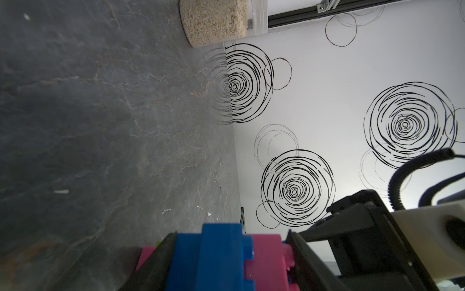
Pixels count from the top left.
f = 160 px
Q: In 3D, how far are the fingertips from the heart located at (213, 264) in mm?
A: Measured at the fingertips, my distance to the heart located at (213, 264) is 33 mm.
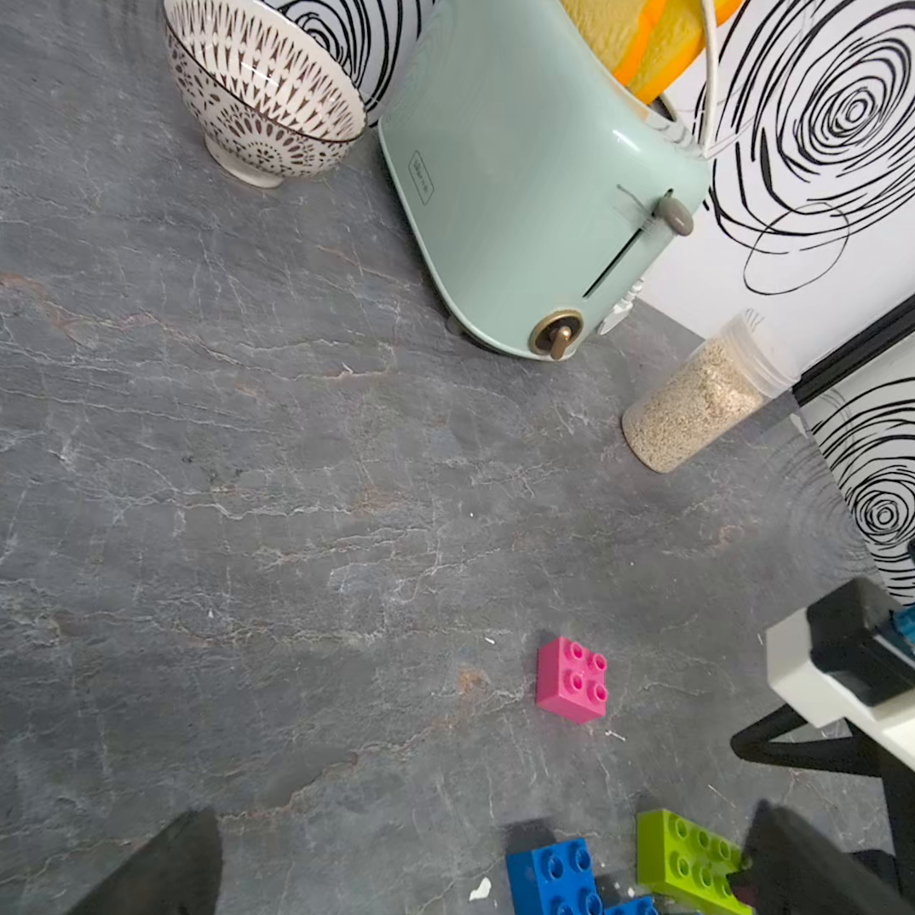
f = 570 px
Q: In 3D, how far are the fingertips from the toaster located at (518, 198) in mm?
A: Measured at the fingertips, my distance to the toaster located at (518, 198) is 336 mm.
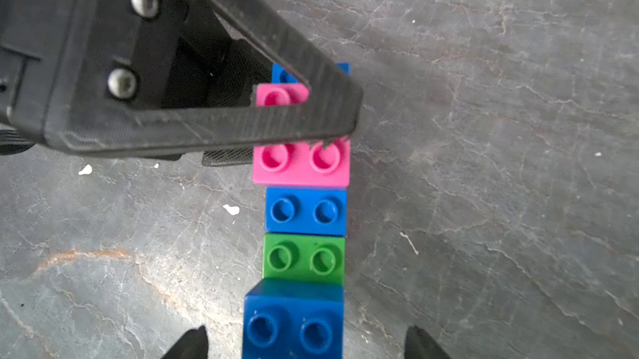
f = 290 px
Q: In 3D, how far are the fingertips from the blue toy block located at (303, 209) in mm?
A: Measured at the fingertips, my distance to the blue toy block located at (303, 209) is 41 mm.
